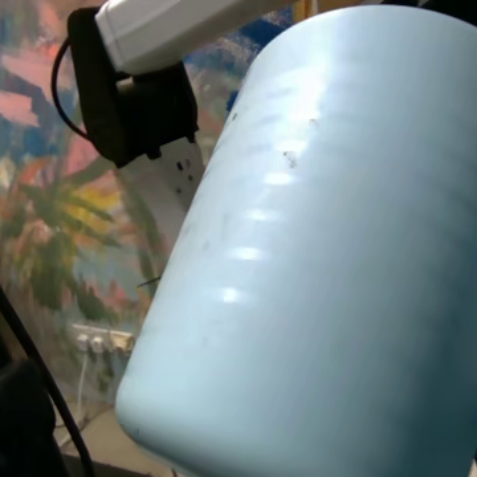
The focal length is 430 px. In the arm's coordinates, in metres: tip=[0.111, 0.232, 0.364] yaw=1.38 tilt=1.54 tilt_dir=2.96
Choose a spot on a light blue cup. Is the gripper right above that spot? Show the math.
Light blue cup: at (314, 365)
Going straight down, the gripper lands at: (240, 394)
Error right in the image: about 0.013 m
Error up in the image: about -0.027 m (measured in the arm's xy plane; from this camera angle, the point appears above the landing spot)
Image right, in the arm's axes = (cos(yaw), sin(yaw)) = (cos(1.38), sin(1.38)) = (0.190, 0.982)
Image up, in the arm's axes = (-sin(yaw), cos(yaw)) = (-0.982, 0.190)
Move = error right * image right + error up * image up = 0.013 * (0.190, 0.982) + (-0.027) * (-0.982, 0.190) = (0.029, 0.008) m
Target = tip + move = (0.111, 0.232) + (0.029, 0.008) = (0.140, 0.240) m
Distance to move = sqrt(0.029^2 + 0.008^2) = 0.030 m
Lined up (within 0.02 m)? 0.030 >= 0.02, so no
